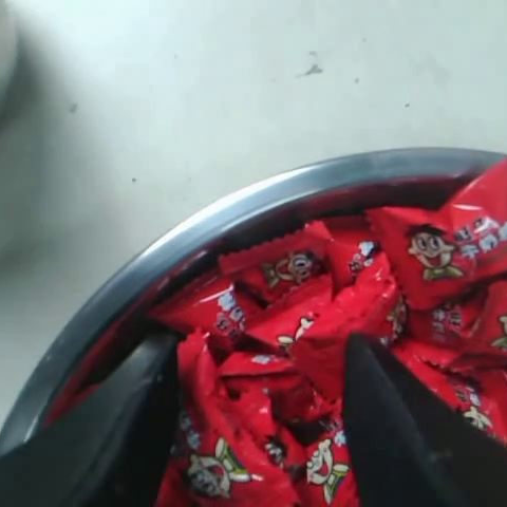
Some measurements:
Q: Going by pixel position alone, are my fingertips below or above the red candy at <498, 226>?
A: Below.
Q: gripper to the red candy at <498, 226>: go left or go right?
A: Right.
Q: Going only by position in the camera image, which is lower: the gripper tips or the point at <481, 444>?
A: The point at <481, 444>.
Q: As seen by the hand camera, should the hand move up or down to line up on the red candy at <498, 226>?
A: Up.
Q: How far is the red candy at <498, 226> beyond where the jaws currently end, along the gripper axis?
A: 1.6 cm.
